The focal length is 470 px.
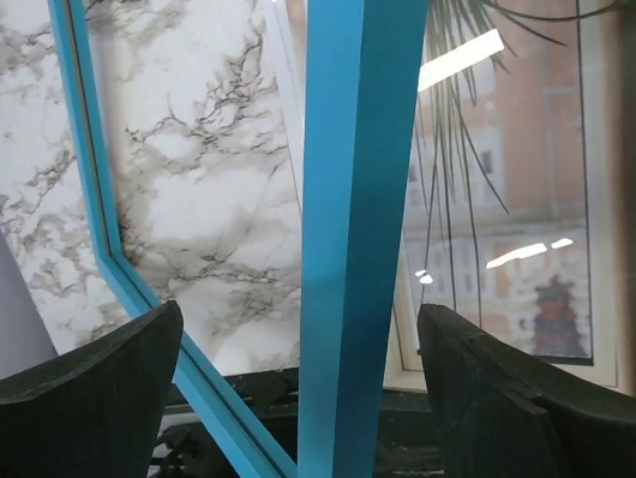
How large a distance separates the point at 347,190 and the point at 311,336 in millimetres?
46

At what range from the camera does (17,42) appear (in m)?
0.418

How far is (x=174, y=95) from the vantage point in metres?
0.349

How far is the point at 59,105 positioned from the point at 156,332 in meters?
0.369

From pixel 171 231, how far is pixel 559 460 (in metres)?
0.362

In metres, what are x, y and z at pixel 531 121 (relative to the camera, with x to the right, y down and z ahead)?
(0.108, -0.059, 0.238)

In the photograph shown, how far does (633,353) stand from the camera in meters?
0.242

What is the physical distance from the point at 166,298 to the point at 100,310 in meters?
0.100

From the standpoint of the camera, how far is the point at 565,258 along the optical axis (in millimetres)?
246

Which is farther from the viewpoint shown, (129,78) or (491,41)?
(129,78)

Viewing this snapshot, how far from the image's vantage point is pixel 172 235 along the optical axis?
15.29 inches

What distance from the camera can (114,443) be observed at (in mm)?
97

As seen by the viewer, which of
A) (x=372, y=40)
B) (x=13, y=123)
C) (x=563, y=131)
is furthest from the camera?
(x=13, y=123)

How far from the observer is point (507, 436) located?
0.079 m

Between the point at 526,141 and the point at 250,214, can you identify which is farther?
the point at 250,214

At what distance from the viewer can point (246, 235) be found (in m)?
0.350

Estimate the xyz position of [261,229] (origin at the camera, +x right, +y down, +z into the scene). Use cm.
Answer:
(-4.1, -0.6, 34.2)

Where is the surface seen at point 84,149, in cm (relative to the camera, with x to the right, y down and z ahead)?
(-18.5, -7.0, 37.4)

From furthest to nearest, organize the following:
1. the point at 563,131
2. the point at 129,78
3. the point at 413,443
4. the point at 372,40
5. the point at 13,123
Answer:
the point at 13,123 → the point at 129,78 → the point at 413,443 → the point at 563,131 → the point at 372,40

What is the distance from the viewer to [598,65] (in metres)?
0.218

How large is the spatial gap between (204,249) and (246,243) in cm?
4.4

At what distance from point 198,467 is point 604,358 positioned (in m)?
0.297

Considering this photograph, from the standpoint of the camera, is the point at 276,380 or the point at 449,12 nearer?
the point at 449,12
